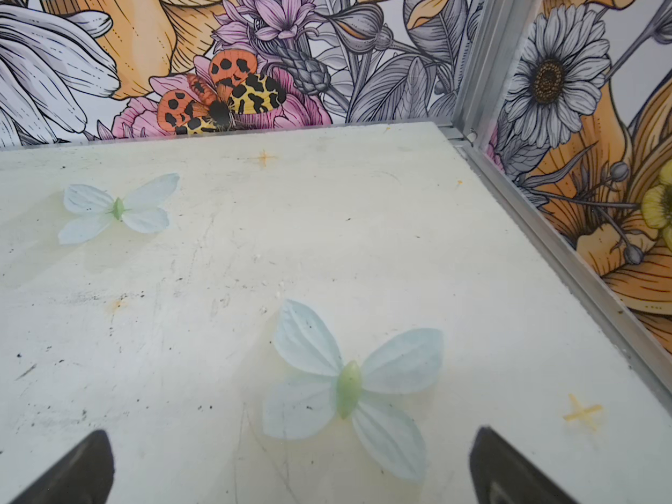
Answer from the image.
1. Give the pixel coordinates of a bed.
I can't spot any bed.
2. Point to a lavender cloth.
I'd need a view that shows the lavender cloth, and this one doesn't.
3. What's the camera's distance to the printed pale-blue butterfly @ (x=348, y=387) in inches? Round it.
approximately 8 inches
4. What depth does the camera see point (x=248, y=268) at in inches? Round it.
approximately 10 inches
